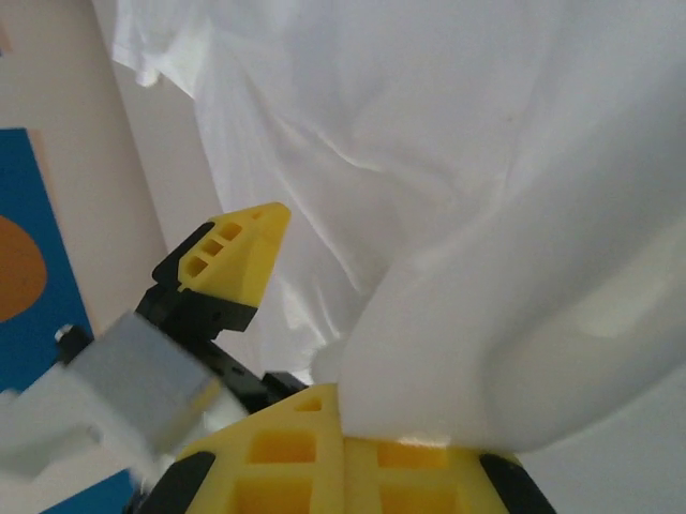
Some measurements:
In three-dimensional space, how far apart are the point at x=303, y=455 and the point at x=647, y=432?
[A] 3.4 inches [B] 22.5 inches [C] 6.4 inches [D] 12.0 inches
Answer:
C
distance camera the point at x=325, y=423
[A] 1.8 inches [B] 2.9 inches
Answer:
B
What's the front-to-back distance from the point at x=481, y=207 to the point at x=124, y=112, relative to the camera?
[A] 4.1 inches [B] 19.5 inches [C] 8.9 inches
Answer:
B
